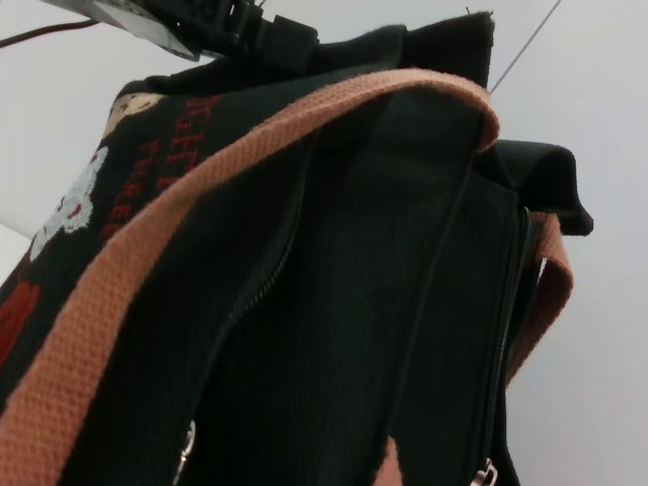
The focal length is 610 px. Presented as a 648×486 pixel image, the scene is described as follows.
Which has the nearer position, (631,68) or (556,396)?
(556,396)

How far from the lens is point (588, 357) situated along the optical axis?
1.655 feet

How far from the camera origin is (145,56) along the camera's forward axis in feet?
2.598

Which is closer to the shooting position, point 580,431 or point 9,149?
point 580,431

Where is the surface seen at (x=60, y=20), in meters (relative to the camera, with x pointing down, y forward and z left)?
(-0.259, 0.716, 0.313)

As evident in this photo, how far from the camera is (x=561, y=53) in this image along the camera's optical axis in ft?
2.056

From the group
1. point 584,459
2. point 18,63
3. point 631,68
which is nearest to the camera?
point 584,459

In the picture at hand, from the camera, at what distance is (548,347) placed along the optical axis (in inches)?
20.43

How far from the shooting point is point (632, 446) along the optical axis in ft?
1.539

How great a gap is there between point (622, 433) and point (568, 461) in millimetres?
46

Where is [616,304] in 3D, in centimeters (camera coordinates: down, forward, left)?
(4.9, 51.3, -23.6)

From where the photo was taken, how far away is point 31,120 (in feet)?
2.462

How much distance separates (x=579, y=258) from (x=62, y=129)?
62.2cm

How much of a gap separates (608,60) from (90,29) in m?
0.579

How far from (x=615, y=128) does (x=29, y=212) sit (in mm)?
695

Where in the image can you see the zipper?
[265,287]

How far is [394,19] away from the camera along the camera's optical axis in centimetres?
72.1

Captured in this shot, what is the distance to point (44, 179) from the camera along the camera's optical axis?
79.2 cm
